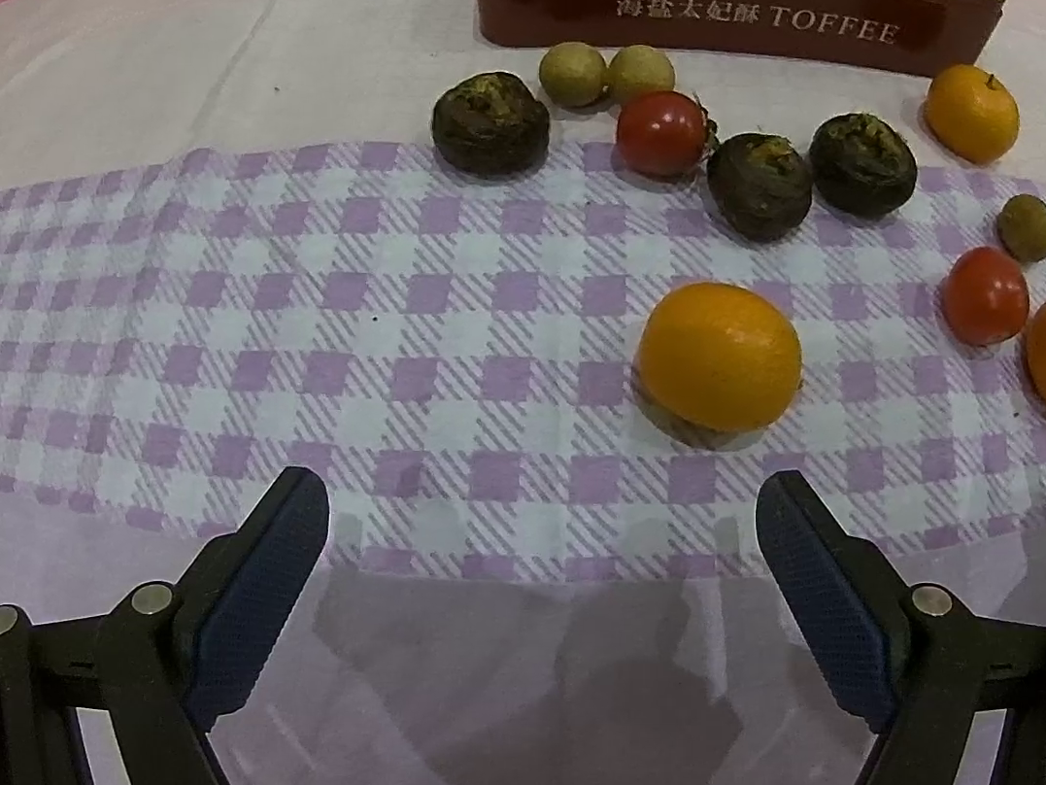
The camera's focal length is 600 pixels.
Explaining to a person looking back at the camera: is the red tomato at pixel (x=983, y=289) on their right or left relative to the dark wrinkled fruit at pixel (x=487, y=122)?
left

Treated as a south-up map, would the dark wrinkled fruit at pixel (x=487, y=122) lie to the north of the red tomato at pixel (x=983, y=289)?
no

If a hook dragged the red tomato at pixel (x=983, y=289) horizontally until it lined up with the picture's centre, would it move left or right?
left

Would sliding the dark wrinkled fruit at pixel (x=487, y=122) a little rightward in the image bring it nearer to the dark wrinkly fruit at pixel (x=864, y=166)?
yes

